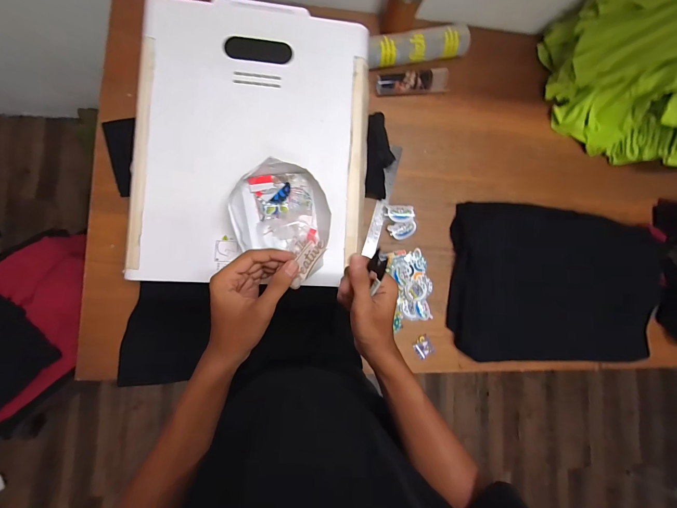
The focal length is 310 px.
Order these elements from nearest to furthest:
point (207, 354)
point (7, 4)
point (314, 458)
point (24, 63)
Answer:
point (207, 354) < point (314, 458) < point (7, 4) < point (24, 63)

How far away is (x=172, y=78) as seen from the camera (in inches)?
20.70

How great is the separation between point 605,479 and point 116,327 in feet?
7.881

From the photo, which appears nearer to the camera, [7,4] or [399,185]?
[399,185]

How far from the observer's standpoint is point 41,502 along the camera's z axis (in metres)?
1.287

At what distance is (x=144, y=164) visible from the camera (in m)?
0.515

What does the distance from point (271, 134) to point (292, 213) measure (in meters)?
0.161

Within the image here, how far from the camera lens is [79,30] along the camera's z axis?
1402 mm

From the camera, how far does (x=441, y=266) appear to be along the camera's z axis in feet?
2.419

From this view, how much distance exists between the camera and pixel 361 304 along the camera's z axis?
0.345 meters

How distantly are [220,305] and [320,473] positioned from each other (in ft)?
0.836

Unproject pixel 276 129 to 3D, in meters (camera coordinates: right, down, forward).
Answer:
(-0.115, -0.230, 0.563)

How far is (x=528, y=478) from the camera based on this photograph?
5.169ft

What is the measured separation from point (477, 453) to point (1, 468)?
2.095 m

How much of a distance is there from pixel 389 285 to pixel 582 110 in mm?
785

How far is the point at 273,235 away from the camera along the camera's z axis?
52.5 centimetres

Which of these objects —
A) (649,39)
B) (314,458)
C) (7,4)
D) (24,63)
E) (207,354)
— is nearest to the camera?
(207,354)

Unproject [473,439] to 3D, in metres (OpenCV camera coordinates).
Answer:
(0.675, 0.928, 1.529)

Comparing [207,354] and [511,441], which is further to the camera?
[511,441]

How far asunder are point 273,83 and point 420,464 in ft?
2.087

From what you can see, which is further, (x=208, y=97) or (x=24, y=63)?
(x=24, y=63)

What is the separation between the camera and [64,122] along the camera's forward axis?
1443mm

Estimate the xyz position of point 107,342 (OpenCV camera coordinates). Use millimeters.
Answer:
(-499, 191, 659)
